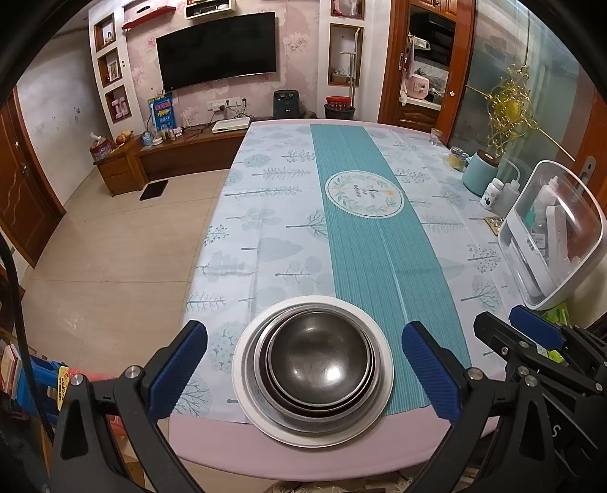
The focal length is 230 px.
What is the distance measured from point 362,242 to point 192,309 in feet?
1.146

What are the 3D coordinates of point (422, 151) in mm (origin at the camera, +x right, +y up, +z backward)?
(472, 414, -764)

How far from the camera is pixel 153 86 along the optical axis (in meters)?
1.473

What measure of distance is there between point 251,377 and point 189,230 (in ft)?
4.922

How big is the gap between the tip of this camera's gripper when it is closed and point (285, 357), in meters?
0.132

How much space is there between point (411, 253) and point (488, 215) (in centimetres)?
38.3

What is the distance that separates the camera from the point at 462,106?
67.1 centimetres

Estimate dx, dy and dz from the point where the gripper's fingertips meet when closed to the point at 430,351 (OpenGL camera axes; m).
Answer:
(0.053, -0.004, 0.050)

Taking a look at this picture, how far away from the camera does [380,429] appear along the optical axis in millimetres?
249

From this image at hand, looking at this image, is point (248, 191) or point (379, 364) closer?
point (379, 364)

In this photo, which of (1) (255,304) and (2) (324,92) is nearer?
(1) (255,304)

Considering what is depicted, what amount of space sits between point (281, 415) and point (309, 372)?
7.7 cm

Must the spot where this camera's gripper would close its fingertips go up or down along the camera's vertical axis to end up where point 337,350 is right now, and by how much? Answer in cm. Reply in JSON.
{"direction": "down", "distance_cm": 7.0}

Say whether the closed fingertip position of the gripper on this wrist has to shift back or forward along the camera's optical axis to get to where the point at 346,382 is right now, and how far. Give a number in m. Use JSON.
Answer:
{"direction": "forward", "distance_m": 0.093}

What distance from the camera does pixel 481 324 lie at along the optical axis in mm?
117

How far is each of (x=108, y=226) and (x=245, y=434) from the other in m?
2.257

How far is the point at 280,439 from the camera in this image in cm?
23.0

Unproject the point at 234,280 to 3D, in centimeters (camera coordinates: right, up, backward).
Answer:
(-12.1, -4.1, -40.3)

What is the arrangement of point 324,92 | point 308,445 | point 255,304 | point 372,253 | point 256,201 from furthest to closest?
point 324,92
point 256,201
point 372,253
point 255,304
point 308,445

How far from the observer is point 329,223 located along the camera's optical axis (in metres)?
0.495

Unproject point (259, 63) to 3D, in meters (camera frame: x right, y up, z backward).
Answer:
(-0.376, 1.682, -1.477)

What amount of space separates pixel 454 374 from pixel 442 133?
1.094 meters

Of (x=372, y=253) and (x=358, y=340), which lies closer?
(x=358, y=340)

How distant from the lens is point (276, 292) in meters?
0.389

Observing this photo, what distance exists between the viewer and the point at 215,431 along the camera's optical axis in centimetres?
24.4

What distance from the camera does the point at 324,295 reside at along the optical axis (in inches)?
15.26

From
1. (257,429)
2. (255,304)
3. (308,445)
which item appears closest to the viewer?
(308,445)
